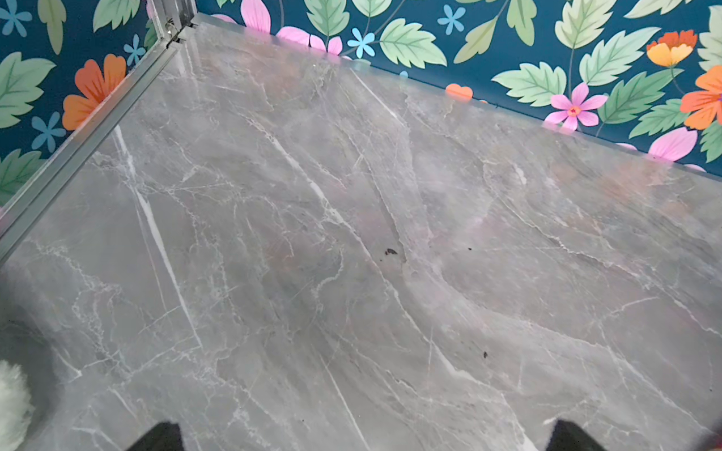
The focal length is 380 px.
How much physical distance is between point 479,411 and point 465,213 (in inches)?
6.20

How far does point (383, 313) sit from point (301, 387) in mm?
76

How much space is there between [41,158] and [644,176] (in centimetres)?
60.0

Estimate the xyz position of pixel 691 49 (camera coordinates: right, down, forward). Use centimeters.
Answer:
(31.6, -15.8, 35.1)

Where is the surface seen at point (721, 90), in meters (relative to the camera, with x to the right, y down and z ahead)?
(0.363, -0.127, 0.369)

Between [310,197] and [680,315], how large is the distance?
336 mm

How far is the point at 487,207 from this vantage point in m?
0.35

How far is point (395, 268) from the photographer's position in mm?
307

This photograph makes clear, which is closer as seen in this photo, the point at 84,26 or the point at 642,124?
the point at 84,26

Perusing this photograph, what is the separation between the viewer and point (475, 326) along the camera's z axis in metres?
0.29

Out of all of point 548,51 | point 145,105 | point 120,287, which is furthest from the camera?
point 548,51

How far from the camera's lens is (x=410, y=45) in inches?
16.73

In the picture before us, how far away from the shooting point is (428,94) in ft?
1.40

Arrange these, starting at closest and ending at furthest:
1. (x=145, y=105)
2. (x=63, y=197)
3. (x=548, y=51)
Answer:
(x=63, y=197), (x=145, y=105), (x=548, y=51)

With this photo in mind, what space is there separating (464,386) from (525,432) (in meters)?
0.05

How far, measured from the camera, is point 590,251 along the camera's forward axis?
343mm

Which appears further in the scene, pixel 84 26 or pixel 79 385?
pixel 84 26

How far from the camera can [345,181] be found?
0.35 meters

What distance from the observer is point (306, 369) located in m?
0.26

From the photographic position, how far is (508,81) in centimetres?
42.5

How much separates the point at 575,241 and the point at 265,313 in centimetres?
28.1

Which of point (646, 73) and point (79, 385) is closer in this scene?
point (79, 385)

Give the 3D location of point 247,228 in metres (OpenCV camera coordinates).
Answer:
(-0.090, 0.002, 0.308)
